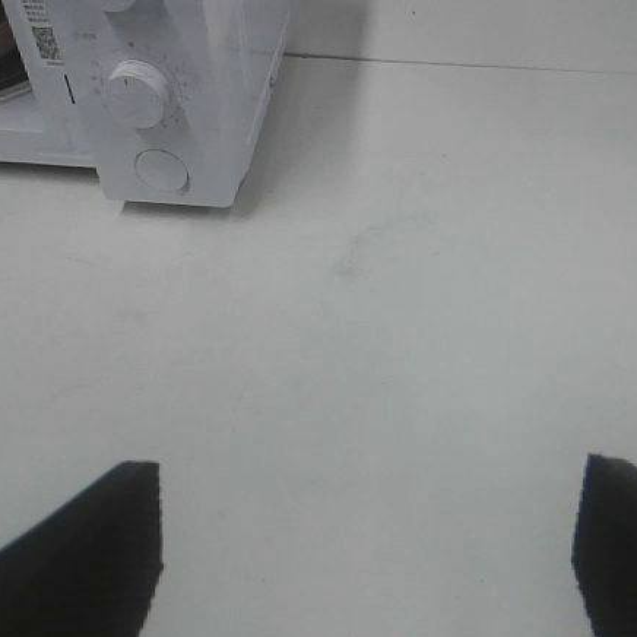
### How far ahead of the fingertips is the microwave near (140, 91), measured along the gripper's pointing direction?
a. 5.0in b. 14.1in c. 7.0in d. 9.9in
b.

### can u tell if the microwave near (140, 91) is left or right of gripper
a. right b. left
b.

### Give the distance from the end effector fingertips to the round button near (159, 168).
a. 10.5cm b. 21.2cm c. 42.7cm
c.

